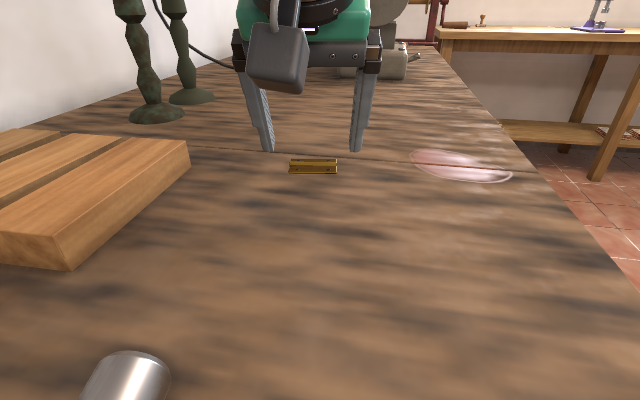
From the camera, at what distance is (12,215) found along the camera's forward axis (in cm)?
21.6

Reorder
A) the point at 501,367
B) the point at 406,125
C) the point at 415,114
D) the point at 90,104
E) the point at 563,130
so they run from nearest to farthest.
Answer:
1. the point at 501,367
2. the point at 406,125
3. the point at 415,114
4. the point at 90,104
5. the point at 563,130

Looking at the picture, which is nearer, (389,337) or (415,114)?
(389,337)

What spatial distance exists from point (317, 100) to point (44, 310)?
1.587 ft

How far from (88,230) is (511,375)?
0.864 ft

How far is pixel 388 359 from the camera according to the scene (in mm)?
161

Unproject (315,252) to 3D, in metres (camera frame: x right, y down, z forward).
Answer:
(-0.003, 0.037, 0.230)

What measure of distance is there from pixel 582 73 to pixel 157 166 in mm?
3070

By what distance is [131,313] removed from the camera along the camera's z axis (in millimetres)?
185

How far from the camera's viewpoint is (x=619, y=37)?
5.733 ft

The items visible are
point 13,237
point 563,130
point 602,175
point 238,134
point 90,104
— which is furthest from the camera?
point 563,130

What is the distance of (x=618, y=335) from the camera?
173mm

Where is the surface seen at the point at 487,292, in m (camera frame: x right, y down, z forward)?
(0.101, 0.056, 0.198)

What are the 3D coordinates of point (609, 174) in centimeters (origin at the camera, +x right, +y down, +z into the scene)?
(200.4, -17.7, 227.6)

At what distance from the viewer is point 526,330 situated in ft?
0.58

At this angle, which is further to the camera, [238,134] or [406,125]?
[406,125]

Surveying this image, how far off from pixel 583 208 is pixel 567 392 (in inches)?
88.82

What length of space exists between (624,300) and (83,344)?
0.989 feet

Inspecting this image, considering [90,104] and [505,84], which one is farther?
[505,84]

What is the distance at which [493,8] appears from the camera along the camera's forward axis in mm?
2297

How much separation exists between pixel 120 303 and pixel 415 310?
6.71 inches

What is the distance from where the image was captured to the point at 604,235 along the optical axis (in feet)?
5.53

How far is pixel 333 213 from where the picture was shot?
27.2cm
